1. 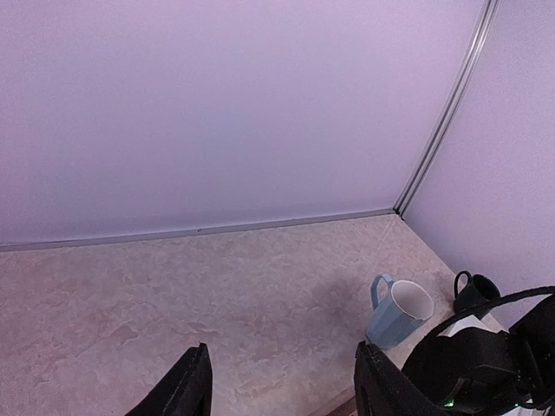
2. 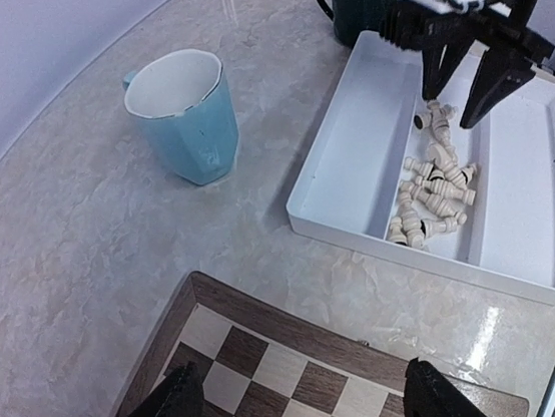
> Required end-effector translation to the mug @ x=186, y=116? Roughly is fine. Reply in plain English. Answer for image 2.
Getting the fingertips onto the mug @ x=186, y=116 requires moving 81 mm left, 39 mm up and 185 mm forward.
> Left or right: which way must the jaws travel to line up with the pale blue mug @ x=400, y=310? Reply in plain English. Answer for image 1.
For alignment with the pale blue mug @ x=400, y=310, the direction of travel is right.
